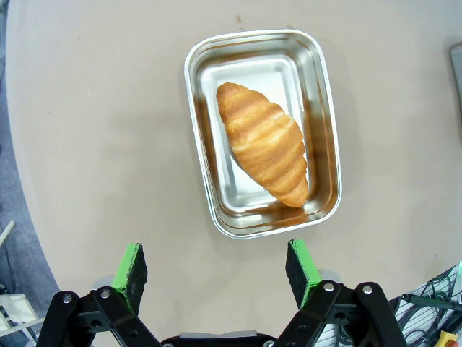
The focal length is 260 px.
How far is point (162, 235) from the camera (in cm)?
30.1
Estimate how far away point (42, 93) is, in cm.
25.9
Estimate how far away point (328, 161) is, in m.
0.259
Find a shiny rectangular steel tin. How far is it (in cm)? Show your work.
Position in the image: (279, 64)
Opposite edges: (196, 143), (334, 120)
Span in the image = √((334 - 196)² + (143 - 120)²) = 140 px
True span ≈ 14.0 cm
Distance from the camera = focal length × true span / span in the image = 260 × 14.0 / 140 = 26.0 cm
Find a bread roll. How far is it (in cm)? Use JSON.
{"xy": [265, 136], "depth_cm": 25.0}
